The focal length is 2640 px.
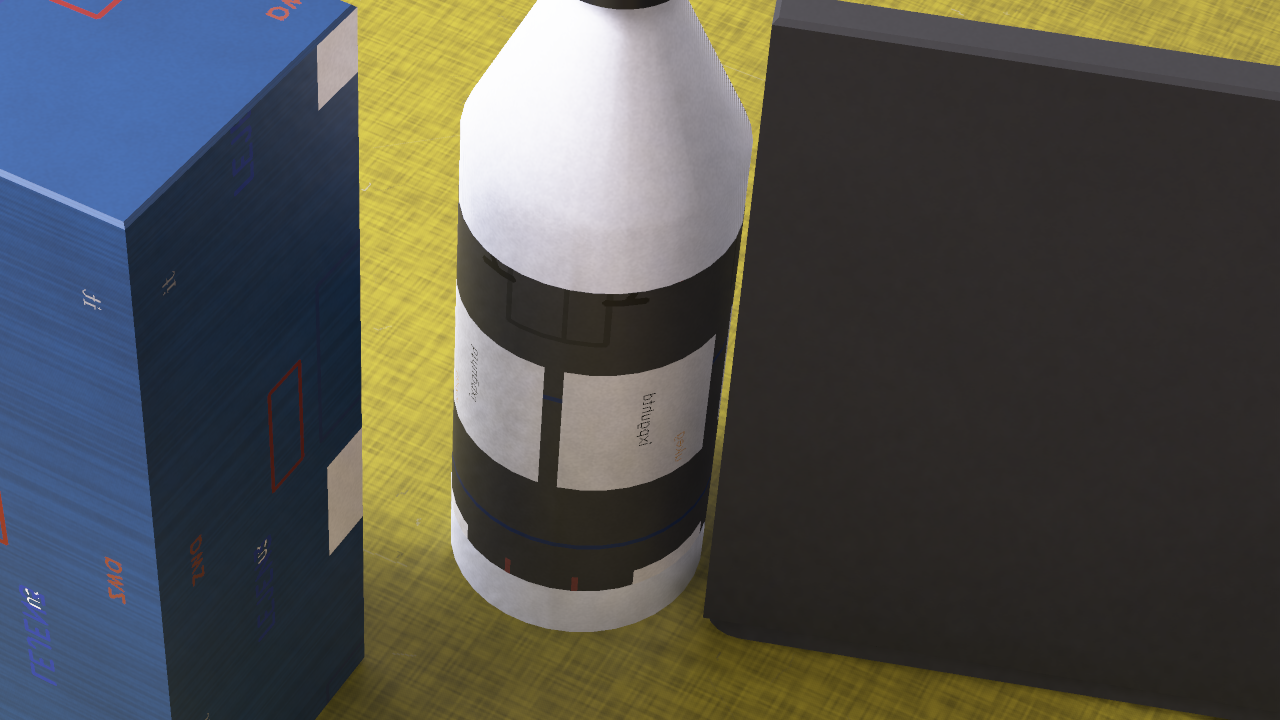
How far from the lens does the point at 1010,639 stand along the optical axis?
0.604m

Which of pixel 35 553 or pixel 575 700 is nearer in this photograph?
pixel 35 553

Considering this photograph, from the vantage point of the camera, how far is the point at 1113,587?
579mm

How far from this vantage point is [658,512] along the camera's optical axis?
23.72 inches

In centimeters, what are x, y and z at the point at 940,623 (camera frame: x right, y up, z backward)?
(6.9, -6.0, -60.4)

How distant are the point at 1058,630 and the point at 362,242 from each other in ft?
0.746

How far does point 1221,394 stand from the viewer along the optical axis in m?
0.517

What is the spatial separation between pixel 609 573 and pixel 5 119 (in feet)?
0.688

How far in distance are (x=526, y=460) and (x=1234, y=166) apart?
188 millimetres

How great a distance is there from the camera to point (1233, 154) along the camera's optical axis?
1.512 ft

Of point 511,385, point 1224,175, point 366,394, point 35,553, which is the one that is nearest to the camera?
point 1224,175

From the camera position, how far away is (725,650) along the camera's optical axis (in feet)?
2.045

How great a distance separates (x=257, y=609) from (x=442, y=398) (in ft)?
0.459

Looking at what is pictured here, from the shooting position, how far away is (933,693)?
2.029 ft

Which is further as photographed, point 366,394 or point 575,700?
point 366,394

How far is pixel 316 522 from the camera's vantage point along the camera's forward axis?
0.557 meters

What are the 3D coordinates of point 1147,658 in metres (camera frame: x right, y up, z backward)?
(0.116, -0.068, -0.601)

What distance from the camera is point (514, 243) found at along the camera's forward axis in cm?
54.5

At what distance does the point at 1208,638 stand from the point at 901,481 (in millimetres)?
86

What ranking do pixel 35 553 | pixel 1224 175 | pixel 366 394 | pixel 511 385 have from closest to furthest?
pixel 1224 175
pixel 35 553
pixel 511 385
pixel 366 394

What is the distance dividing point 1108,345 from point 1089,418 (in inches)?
0.98

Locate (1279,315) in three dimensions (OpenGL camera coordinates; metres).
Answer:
(0.120, 0.008, -0.494)
